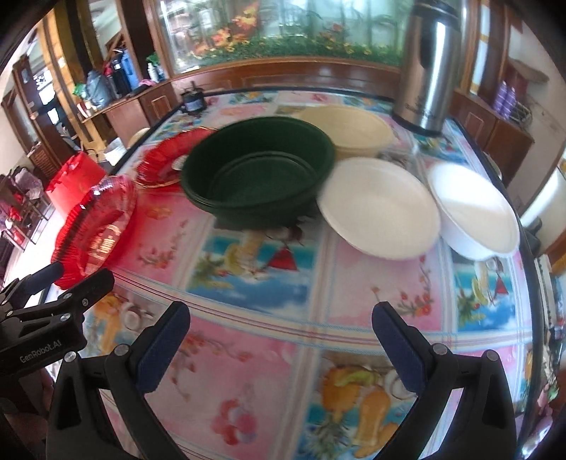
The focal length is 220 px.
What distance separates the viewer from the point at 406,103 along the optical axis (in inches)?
12.17

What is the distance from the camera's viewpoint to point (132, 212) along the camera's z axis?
0.738 feet

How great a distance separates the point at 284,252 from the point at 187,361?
0.148m

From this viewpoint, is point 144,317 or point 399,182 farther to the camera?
point 399,182

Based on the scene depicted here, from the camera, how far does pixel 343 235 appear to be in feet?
0.576

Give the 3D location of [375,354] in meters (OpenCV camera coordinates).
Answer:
(0.083, 0.102, 0.161)

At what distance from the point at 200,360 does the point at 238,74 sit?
4.277 feet

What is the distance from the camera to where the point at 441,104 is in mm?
270

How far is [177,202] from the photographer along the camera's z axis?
281 millimetres

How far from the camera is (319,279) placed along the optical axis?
20.5 cm

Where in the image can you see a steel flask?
(428, 67)

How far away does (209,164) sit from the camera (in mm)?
265

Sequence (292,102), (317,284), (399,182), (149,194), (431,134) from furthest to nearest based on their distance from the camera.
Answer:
1. (292,102)
2. (431,134)
3. (149,194)
4. (399,182)
5. (317,284)

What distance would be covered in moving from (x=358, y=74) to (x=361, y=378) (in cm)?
123.0

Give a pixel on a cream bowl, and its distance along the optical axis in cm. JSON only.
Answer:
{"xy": [350, 131], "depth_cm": 32.8}

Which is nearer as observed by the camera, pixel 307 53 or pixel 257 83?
pixel 307 53

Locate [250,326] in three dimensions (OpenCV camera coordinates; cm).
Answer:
(-2.8, 7.9, 18.6)

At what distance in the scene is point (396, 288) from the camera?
19.1cm

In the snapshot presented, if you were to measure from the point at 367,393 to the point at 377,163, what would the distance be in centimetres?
24.0
